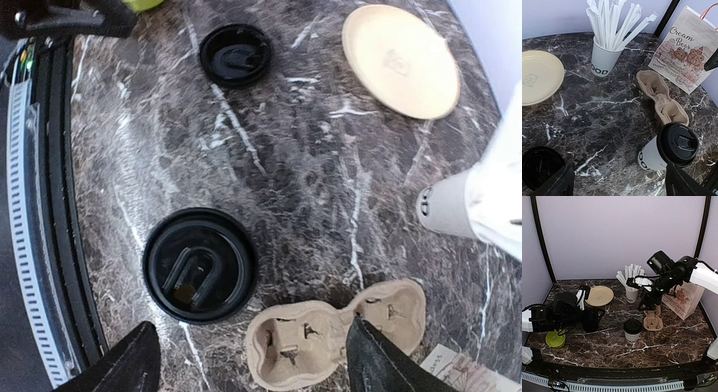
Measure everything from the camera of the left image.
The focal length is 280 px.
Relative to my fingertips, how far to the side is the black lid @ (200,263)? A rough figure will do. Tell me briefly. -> Should be 37mm left.
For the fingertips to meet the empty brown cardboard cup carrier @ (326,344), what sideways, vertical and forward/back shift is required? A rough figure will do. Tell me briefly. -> I'd say 81mm right, 179mm down and 115mm forward.
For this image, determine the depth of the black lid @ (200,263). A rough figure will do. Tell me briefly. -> About 187mm from the camera.
